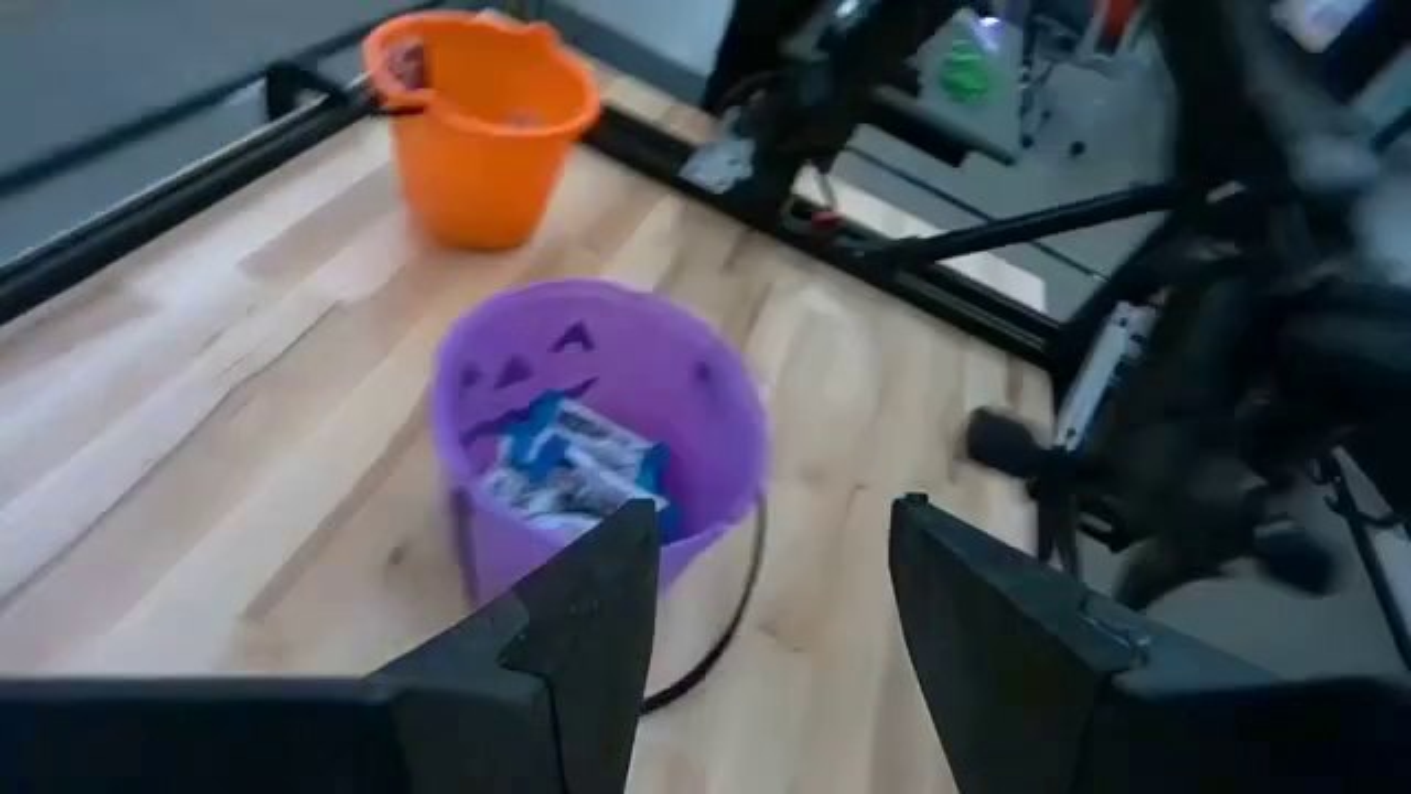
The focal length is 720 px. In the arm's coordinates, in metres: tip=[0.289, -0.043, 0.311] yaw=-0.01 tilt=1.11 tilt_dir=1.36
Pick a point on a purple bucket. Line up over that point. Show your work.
Purple bucket: at (585, 338)
Going straight down, the gripper lands: below the image
Error right in the image ≈ -0.008 m
Error up in the image ≈ 0.266 m
Image right, in the arm's axes = (cos(yaw), sin(yaw)) = (cos(-0.01), sin(-0.01)) = (1.000, -0.010)
Image up, in the arm's axes = (-sin(yaw), cos(yaw)) = (0.010, 1.000)
Move = error right × image right + error up × image up = -0.008 × (1.000, -0.010) + 0.266 × (0.010, 1.000) = (-0.005, 0.266) m
Target = tip + move = (0.289, -0.043) + (-0.005, 0.266) = (0.284, 0.223) m
Distance to move = √((-0.005)² + 0.266²) = 0.266 m
Lined up before the move (within 0.02 m)? 0.266 ≥ 0.02, so no
